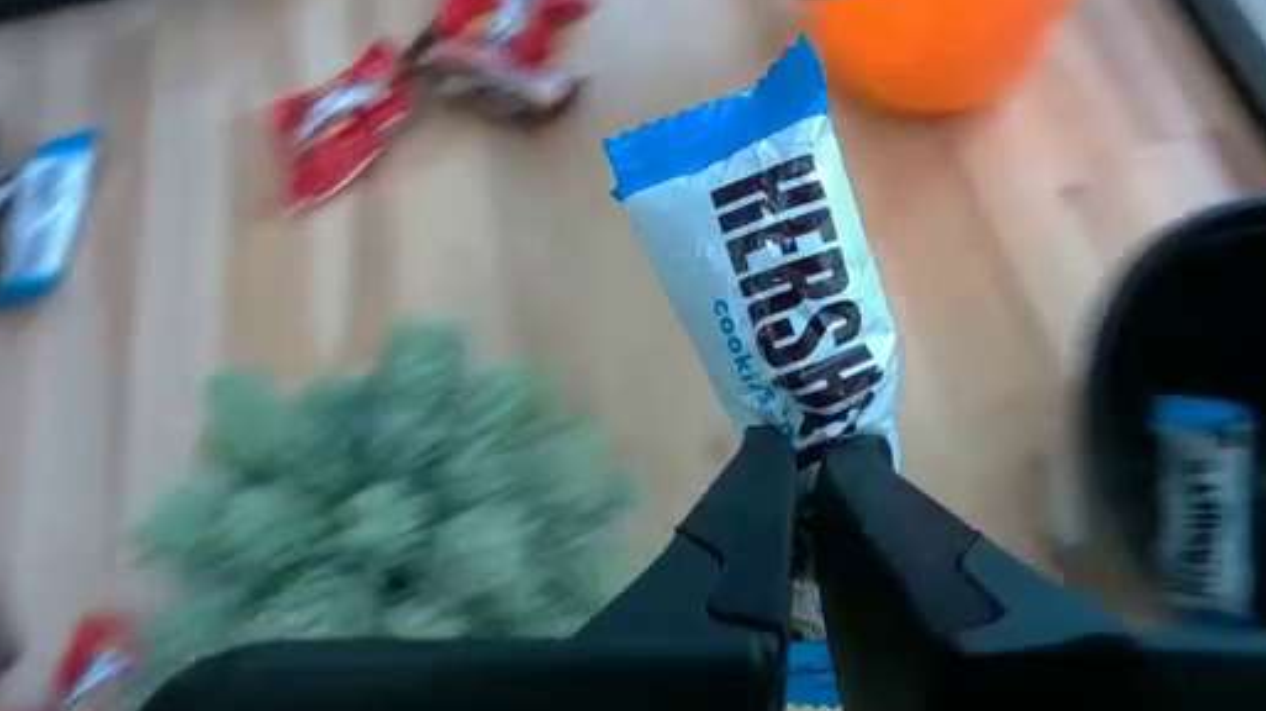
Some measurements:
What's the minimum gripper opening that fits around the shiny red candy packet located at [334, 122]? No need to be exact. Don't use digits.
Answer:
Five centimetres.
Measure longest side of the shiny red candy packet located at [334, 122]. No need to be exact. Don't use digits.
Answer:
Seven centimetres.
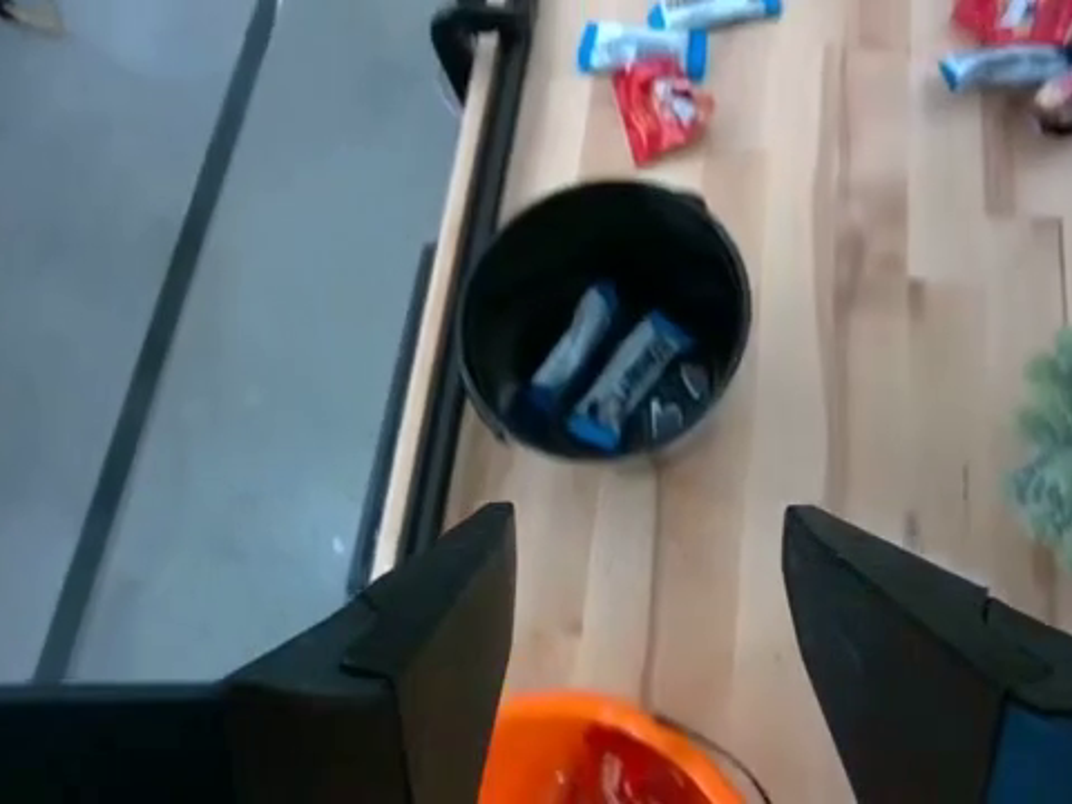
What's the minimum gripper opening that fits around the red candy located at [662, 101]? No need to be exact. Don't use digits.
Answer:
Five centimetres.
